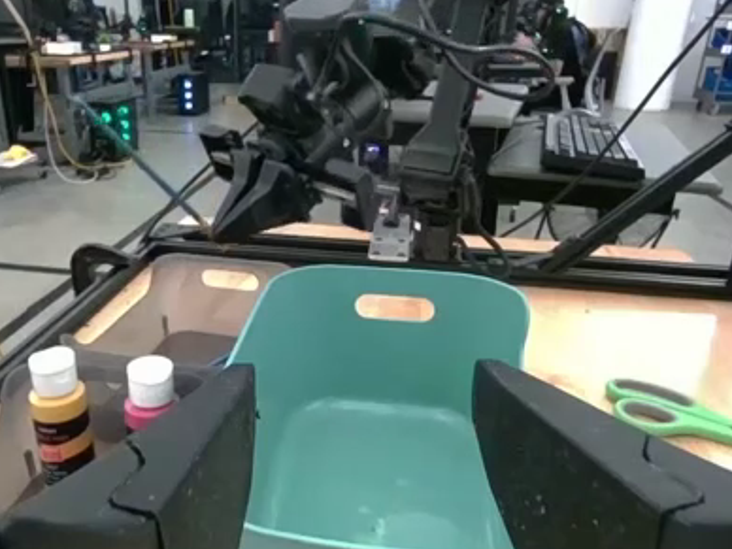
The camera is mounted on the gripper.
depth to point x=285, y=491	41.3 cm
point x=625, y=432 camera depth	7.8 cm
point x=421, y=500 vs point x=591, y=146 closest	point x=421, y=500
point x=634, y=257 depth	85.4 cm
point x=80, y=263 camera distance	71.5 cm
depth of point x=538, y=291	75.8 cm
